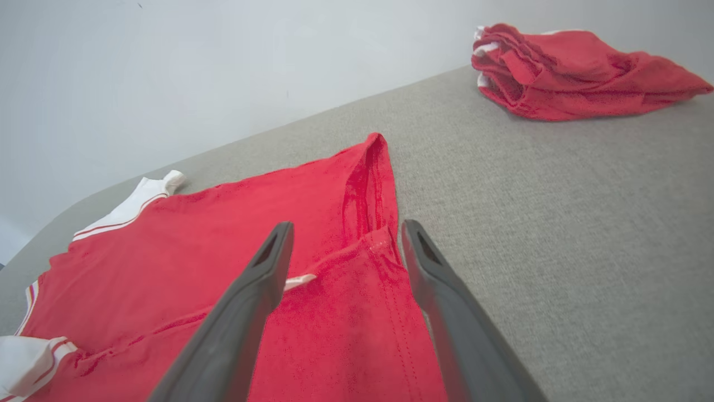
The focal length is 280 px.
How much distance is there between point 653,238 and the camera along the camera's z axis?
0.151 metres

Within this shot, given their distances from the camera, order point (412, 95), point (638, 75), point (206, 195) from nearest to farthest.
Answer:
point (638, 75)
point (206, 195)
point (412, 95)

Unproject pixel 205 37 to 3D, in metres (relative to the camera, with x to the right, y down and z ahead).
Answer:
(-0.300, -0.365, 0.524)

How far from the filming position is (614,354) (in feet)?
0.414

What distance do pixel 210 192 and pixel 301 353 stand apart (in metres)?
0.223

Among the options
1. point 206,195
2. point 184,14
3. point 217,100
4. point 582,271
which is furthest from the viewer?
point 217,100

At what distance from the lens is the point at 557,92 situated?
8.93 inches

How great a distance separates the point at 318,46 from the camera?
538 millimetres

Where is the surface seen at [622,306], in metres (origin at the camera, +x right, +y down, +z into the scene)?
(0.137, 0.043, 0.136)

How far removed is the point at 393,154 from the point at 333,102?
0.403 meters

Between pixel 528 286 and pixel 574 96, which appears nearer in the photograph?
pixel 528 286

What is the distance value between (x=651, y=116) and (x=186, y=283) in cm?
41.7

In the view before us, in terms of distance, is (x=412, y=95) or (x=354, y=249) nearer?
(x=354, y=249)

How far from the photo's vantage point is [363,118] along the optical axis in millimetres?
357

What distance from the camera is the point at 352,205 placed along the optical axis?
22.2 centimetres

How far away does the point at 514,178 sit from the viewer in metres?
0.208

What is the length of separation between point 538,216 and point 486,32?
0.232 meters

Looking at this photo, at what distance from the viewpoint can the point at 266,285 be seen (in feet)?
0.273

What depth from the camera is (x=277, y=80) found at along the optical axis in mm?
580

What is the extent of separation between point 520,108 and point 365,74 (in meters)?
0.412

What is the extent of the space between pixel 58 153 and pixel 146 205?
0.651m

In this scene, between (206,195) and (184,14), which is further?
(184,14)

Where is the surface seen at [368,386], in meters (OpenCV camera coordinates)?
(0.006, 0.087, 0.145)
